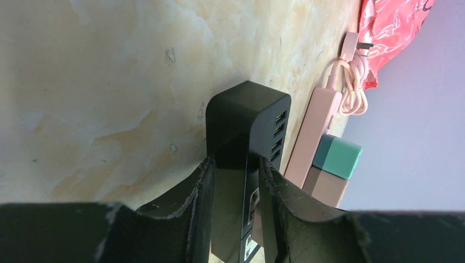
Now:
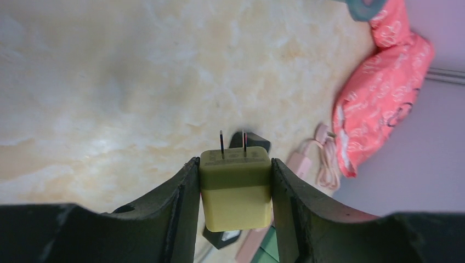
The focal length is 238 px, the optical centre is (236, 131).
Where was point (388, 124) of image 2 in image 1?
[424, 8]
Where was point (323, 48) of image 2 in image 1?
out of view
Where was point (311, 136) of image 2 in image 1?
[335, 56]
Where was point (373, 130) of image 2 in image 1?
[406, 22]
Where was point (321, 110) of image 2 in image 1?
[347, 11]
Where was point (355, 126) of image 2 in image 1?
[386, 22]
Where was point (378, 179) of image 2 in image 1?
[403, 83]
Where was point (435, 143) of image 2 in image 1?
out of view
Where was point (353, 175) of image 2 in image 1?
[374, 84]
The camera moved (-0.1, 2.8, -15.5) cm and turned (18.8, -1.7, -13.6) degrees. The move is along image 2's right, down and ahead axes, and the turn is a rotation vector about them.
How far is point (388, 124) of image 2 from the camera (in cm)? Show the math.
In image 1: (424, 8)
Lens distortion: small
With the camera's turn undone = (424, 8) rotated by (-18.8, 1.7, 13.6) degrees = (434, 137)
Shift in x = 434 - 388 = 46 px
Pixels from centre = 434 - 236 = 198 px
Depth = (focal length * move right - pixels from centre * move ahead) / shift = (238 * (-0.1) - 198 * (-15.5)) / 46 = (-23.8 - (-3069)) / 46 = 3045.2 / 46 = 66.2 cm
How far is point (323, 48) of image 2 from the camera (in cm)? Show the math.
In image 1: out of view, so can't triangulate
Estimated depth ≈ 39.2 cm
